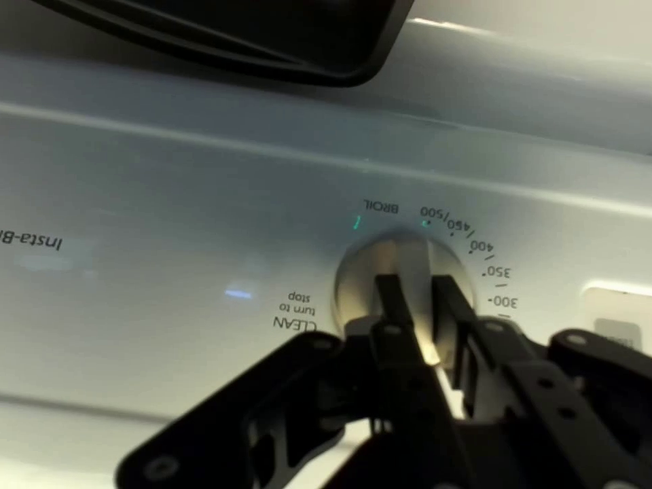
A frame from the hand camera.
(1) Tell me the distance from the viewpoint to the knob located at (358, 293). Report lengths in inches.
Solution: about 6.9 inches
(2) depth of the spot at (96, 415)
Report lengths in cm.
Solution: about 16.3 centimetres
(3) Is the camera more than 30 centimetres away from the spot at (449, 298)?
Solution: no
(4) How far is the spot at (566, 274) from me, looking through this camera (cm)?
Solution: about 19.3 centimetres
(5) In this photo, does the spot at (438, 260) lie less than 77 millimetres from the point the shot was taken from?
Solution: no
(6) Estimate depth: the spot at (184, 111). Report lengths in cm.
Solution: about 20.1 centimetres
